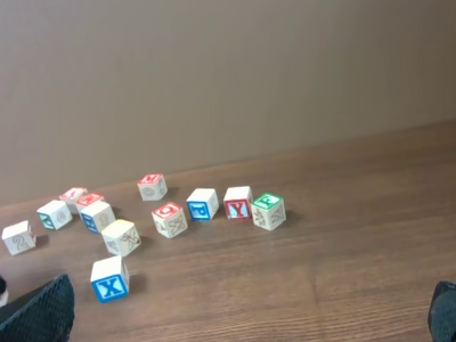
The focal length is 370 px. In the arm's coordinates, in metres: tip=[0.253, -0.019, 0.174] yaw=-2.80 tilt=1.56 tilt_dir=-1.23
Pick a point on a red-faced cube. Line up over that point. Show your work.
Red-faced cube: pixel (238, 196)
Where the gripper would land: below the picture
Offset right in the picture: about -0.045 m
Offset up in the picture: about 0.330 m
Picture right, in the arm's axes = (cos(yaw), sin(yaw)) = (cos(-2.80), sin(-2.80)) = (-0.942, -0.335)
Picture up, in the arm's axes = (-sin(yaw), cos(yaw)) = (0.335, -0.942)
Move = offset right * picture right + offset up * picture up = -0.045 * (-0.942, -0.335) + 0.330 * (0.335, -0.942) = (0.153, -0.296) m
Goal = tip + move = (0.253, -0.019) + (0.153, -0.296) = (0.406, -0.315) m
Length of the move = sqrt(0.153^2 + (-0.296)^2) = 0.333 m
Lined up already (within 0.02 m)? 0.333 >= 0.02, so no
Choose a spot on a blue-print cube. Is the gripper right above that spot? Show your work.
Blue-print cube: pixel (110, 274)
Where the gripper would land: below the picture
Offset right in the picture: about -0.170 m
Offset up in the picture: about 0.212 m
Picture right, in the arm's axes = (cos(yaw), sin(yaw)) = (cos(-2.80), sin(-2.80)) = (-0.942, -0.335)
Picture up, in the arm's axes = (-sin(yaw), cos(yaw)) = (0.335, -0.942)
Move = offset right * picture right + offset up * picture up = -0.170 * (-0.942, -0.335) + 0.212 * (0.335, -0.942) = (0.231, -0.143) m
Goal = tip + move = (0.253, -0.019) + (0.231, -0.143) = (0.484, -0.162) m
Length of the move = sqrt(0.231^2 + (-0.143)^2) = 0.272 m
Lined up (within 0.02 m)? 0.272 >= 0.02, so no
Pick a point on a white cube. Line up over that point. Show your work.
White cube: pixel (170, 220)
Where the gripper would land: below the picture
Offset right in the picture: about -0.130 m
Offset up in the picture: about 0.308 m
Picture right, in the arm's axes = (cos(yaw), sin(yaw)) = (cos(-2.80), sin(-2.80)) = (-0.942, -0.335)
Picture up, in the arm's axes = (-sin(yaw), cos(yaw)) = (0.335, -0.942)
Move = offset right * picture right + offset up * picture up = -0.130 * (-0.942, -0.335) + 0.308 * (0.335, -0.942) = (0.226, -0.247) m
Goal = tip + move = (0.253, -0.019) + (0.226, -0.247) = (0.479, -0.266) m
Length of the move = sqrt(0.226^2 + (-0.247)^2) = 0.335 m
Lined up already (within 0.02 m)? 0.335 >= 0.02, so no
